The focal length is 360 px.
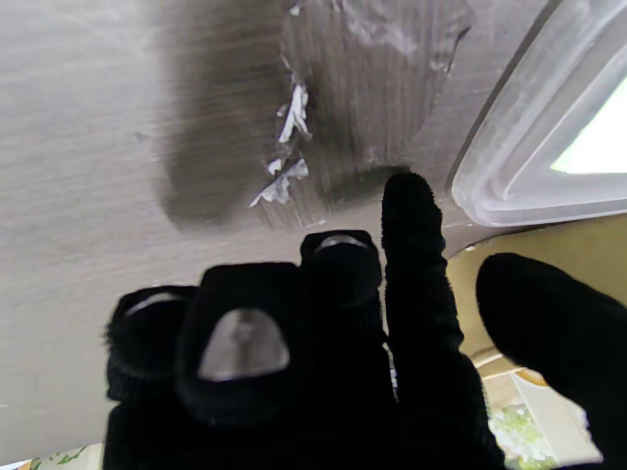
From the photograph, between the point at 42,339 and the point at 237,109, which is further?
the point at 42,339

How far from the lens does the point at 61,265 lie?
4.89 inches

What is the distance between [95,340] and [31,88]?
5.66 inches

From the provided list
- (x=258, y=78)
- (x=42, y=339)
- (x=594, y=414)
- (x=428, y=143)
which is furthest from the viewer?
(x=42, y=339)

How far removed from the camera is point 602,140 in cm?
13.5

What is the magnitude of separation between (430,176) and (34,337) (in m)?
0.18

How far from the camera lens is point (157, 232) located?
0.12m

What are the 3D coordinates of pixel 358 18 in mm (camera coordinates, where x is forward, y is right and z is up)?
(78, 10, 48)

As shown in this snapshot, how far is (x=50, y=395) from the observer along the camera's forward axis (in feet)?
0.78

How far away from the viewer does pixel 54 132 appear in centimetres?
8.4

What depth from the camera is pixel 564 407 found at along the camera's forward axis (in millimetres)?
451

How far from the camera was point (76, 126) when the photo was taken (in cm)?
8.4

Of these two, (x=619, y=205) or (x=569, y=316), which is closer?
(x=569, y=316)

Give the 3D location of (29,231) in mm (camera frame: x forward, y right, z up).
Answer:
(108, -84, 1)

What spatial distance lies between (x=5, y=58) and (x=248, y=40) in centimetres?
4.7

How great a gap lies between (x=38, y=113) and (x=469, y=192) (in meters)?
0.14

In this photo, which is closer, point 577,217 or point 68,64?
point 68,64

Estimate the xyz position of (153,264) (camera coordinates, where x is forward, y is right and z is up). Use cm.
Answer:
(13.7, -6.0, -1.1)

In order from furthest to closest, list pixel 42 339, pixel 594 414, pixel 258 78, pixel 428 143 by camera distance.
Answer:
pixel 42 339, pixel 428 143, pixel 258 78, pixel 594 414

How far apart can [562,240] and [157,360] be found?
21.0 cm

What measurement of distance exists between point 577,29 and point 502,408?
49.8 cm

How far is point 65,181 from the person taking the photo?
9.6cm

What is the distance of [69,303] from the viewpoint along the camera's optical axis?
14.6 centimetres
